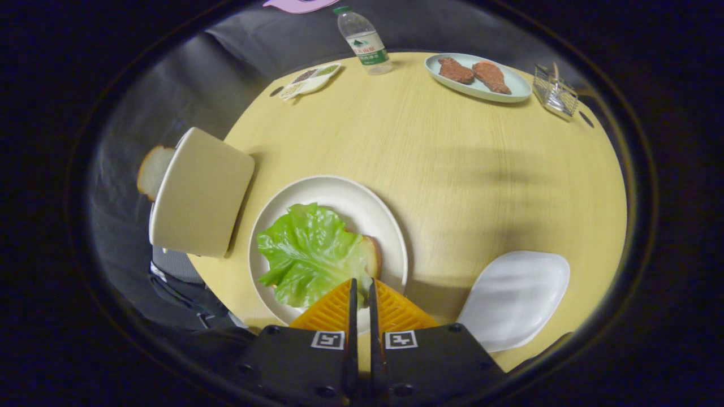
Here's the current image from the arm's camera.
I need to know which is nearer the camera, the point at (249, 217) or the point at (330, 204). point at (330, 204)
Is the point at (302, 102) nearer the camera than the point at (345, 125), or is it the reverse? point at (345, 125)
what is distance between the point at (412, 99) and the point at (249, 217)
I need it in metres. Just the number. 0.357
